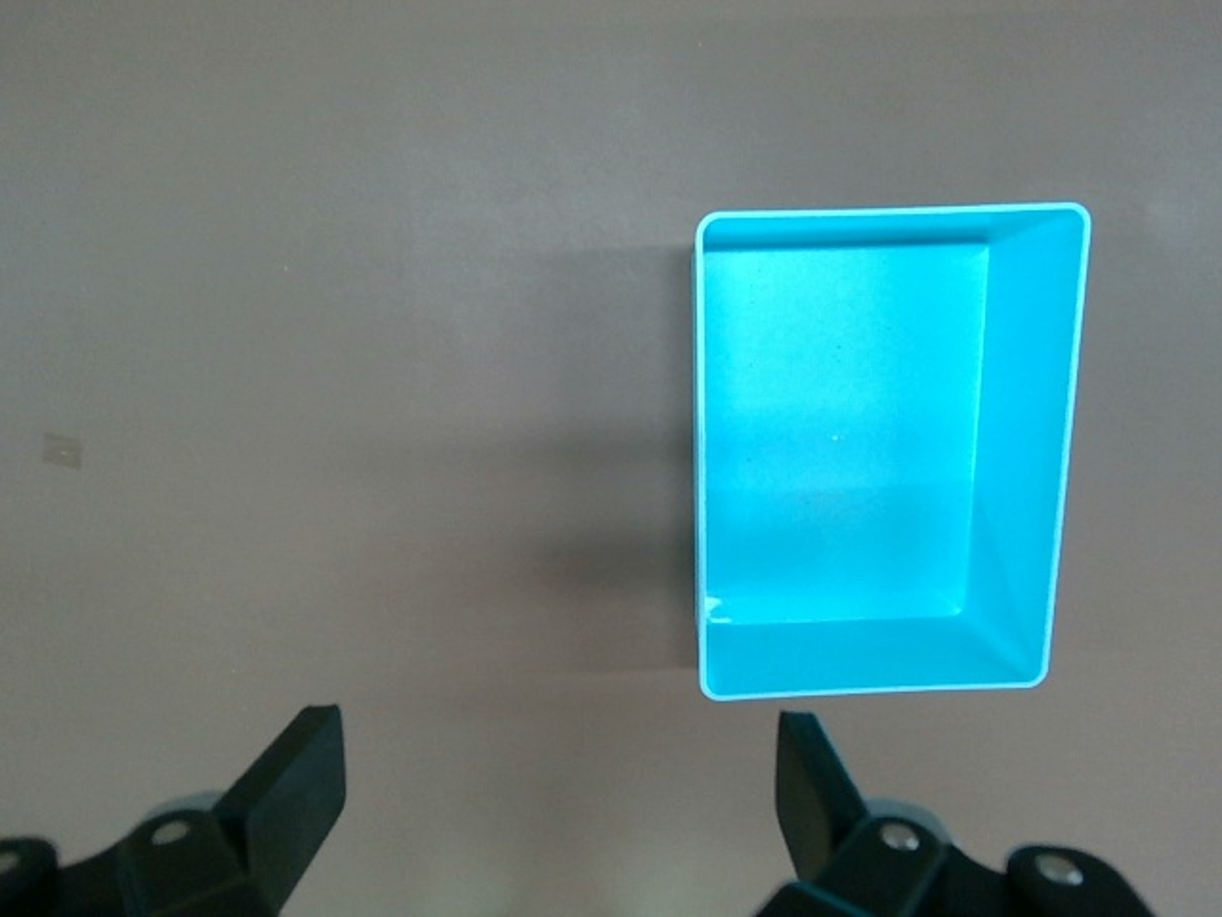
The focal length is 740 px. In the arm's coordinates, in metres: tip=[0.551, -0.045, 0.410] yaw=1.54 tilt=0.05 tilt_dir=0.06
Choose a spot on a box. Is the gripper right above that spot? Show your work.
Box: pixel (871, 660)
Going straight down, the gripper lands at: (593, 448)
Gap right in the picture ~ 0.201 m
Gap up in the picture ~ -0.149 m
Picture right, in the arm's axes = (cos(yaw), sin(yaw)) = (cos(1.54), sin(1.54)) = (0.031, 1.000)
Picture up, in the arm's axes = (-sin(yaw), cos(yaw)) = (-1.000, 0.031)
Move = gap right * picture right + gap up * picture up = 0.201 * (0.031, 1.000) + (-0.149) * (-1.000, 0.031) = (0.155, 0.196) m
Target = tip + move = (0.551, -0.045) + (0.155, 0.196) = (0.706, 0.151) m
Distance to move = sqrt(0.155**2 + 0.196**2) = 0.250 m
Lined up (within 0.02 m)? 0.250 >= 0.02, so no
